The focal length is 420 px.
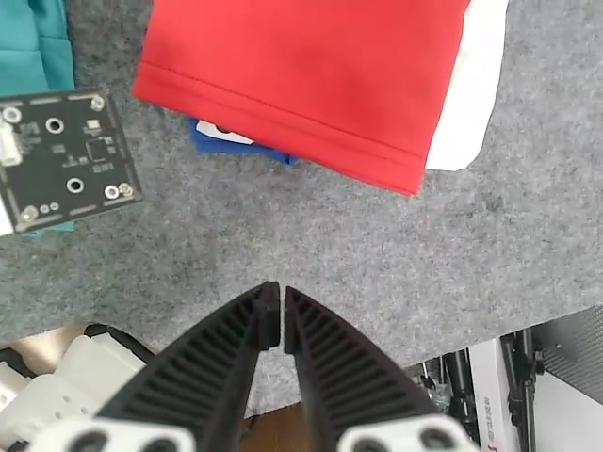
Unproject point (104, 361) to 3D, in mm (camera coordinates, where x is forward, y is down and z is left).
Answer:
(227, 72, 110)

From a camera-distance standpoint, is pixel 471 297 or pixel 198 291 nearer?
pixel 198 291

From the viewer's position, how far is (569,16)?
27.6cm

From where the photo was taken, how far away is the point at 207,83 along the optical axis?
0.606 feet

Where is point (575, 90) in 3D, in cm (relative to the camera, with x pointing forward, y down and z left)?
(28.8, -9.2, -17.9)

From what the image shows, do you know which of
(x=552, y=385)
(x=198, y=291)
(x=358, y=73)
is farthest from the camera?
(x=552, y=385)

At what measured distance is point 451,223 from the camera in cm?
28.8

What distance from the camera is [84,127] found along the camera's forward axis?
126 millimetres

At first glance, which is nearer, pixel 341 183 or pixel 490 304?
pixel 341 183

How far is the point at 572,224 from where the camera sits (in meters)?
0.311

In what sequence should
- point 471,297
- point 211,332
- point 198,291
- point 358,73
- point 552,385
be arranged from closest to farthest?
1. point 211,332
2. point 358,73
3. point 198,291
4. point 471,297
5. point 552,385

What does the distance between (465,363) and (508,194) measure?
39.60 inches

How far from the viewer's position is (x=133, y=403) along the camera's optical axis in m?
0.081

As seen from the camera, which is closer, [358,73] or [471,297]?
[358,73]

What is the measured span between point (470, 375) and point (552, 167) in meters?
1.027

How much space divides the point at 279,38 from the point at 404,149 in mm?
74

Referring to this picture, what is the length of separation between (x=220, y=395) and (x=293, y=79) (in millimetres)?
139

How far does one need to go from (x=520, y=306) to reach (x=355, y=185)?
0.161 meters

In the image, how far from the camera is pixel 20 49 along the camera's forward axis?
8.14 inches

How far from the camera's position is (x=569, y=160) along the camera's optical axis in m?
0.299

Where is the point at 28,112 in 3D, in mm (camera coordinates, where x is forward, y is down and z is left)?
(116, -31, 77)

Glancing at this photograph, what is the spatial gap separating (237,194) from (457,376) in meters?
1.113

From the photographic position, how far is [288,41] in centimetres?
18.1
